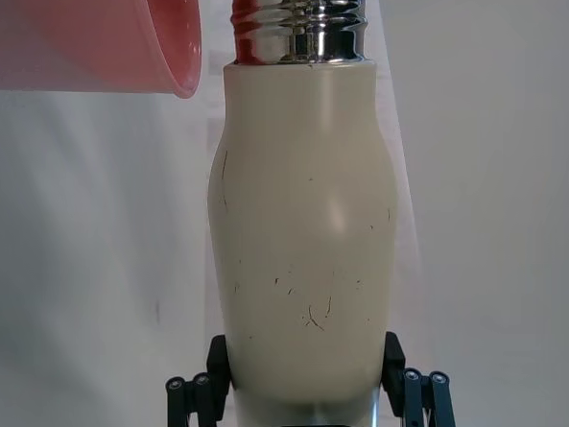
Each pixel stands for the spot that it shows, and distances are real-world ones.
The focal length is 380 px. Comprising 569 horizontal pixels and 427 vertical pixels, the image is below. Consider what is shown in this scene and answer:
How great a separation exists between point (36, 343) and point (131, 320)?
0.101 meters

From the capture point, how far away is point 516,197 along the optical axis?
65.1 centimetres

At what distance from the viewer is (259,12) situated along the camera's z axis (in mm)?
102

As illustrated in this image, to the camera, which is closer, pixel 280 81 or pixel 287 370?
pixel 280 81

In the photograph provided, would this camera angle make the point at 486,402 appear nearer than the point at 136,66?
No

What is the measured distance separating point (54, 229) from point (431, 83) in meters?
0.653

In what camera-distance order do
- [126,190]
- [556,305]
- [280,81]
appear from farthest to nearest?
[556,305], [126,190], [280,81]

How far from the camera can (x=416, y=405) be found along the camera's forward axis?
134 mm

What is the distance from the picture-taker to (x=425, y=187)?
660 mm

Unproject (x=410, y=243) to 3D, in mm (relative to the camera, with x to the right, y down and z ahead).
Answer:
(187, 44, 559)

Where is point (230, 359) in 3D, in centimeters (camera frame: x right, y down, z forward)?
(-2.1, 5.7, 14.6)

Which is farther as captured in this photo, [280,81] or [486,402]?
[486,402]

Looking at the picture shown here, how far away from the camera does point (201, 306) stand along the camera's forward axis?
0.468 meters

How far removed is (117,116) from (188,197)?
187mm

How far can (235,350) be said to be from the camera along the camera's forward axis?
0.459 feet

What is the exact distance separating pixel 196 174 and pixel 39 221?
32.4cm

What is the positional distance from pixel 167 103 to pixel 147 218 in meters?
0.139

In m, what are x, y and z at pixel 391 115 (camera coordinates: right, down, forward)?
(0.180, -0.164, 0.633)

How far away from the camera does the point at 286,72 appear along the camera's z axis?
9.9cm

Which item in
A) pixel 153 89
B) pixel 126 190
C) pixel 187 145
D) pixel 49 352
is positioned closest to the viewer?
pixel 153 89

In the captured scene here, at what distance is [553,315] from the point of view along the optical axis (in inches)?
25.42

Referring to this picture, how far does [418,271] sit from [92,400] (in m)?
0.453

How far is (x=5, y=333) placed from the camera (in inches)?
5.85
